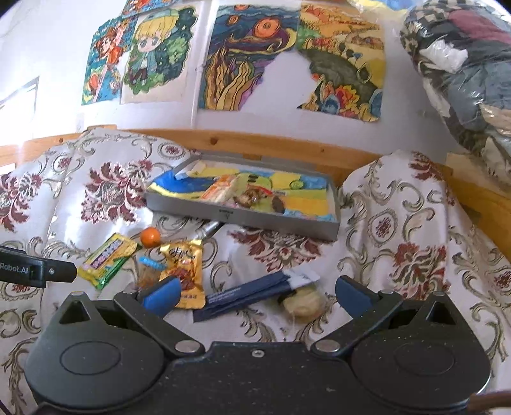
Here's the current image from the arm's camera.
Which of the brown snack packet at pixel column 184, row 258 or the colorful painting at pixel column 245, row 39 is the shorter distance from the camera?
the brown snack packet
